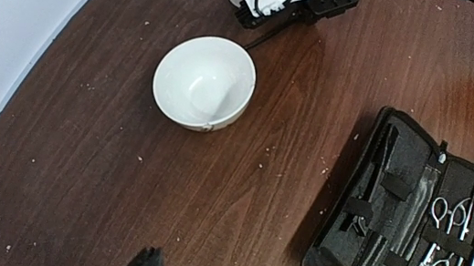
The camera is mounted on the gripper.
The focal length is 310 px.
jaws left of the white bowl at (204, 81)? Reply YES or NO.
Answer: NO
The black case at (379, 231) doesn't move. Which way, right or left, does the white bowl at (204, 81) need to travel in the image to reach it?
Answer: right
in the photo, does the black case at (379, 231) have to go down or up to get to the white bowl at (204, 81)?
Answer: up
